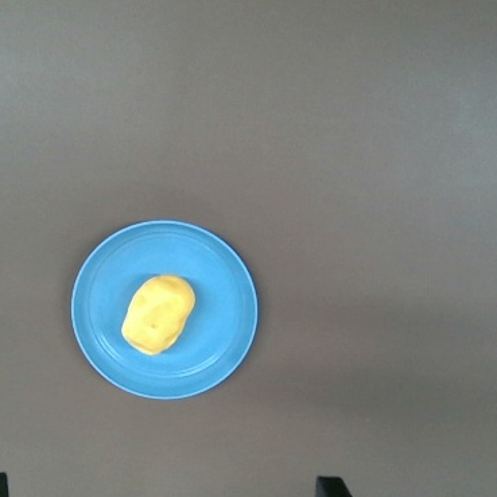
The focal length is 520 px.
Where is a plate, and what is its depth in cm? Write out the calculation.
Location: (212, 348)
Opposite edges: (72, 310), (256, 310)
Span in pixels = 256 - 72 = 184 px
True span ~ 20.0 cm
Depth = focal length * true span / span in pixels = 520 * 20.0 / 184 = 56.5 cm
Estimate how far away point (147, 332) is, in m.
0.536
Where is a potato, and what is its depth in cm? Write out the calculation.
Location: (163, 302)
Opposite edges: (139, 350), (176, 276)
Span in pixels = sqrt((176 - 139)**2 + (350 - 276)**2) = 83 px
True span ~ 8.7 cm
Depth = focal length * true span / span in pixels = 520 * 8.7 / 83 = 54.5 cm
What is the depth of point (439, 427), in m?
0.612
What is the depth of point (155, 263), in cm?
56.5
